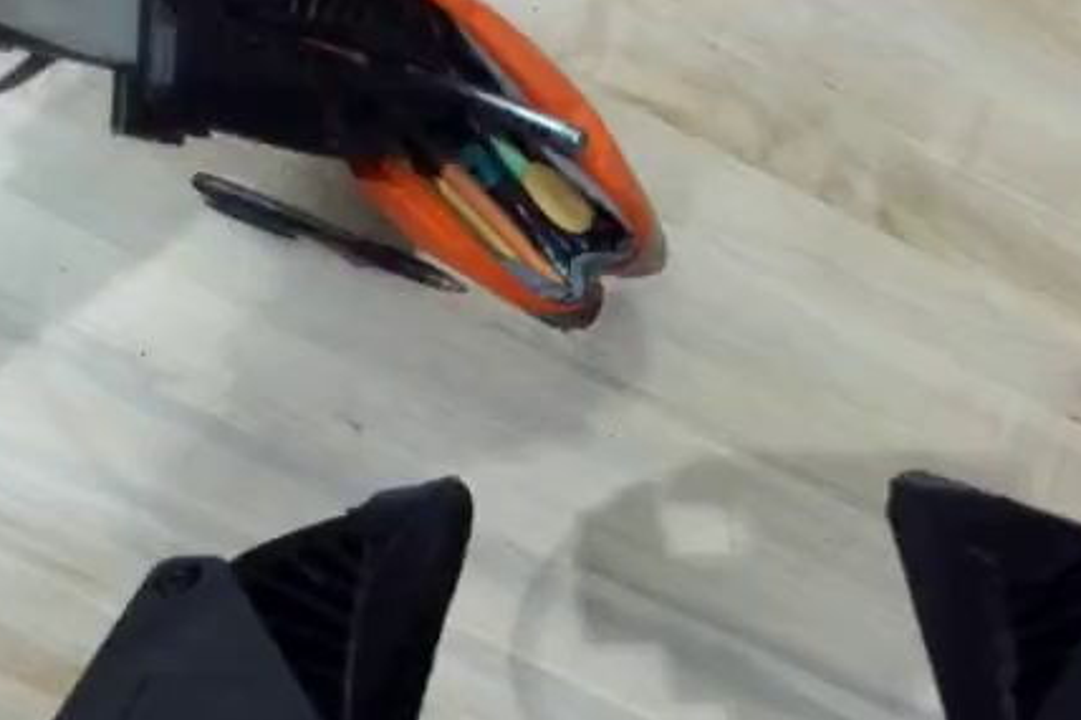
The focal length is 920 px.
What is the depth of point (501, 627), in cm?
47.5
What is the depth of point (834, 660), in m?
0.480
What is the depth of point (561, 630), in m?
0.476
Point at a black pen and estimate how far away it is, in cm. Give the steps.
Position in the image: (233, 198)
Edge pixels: (193, 184), (460, 291)
Apparent span = sqrt((460 - 193)^2 + (291 - 184)^2) = 288 px
Real span: about 14.3 cm
Depth = focal length * real span / apparent span = 920 * 14.3 / 288 = 45.7 cm
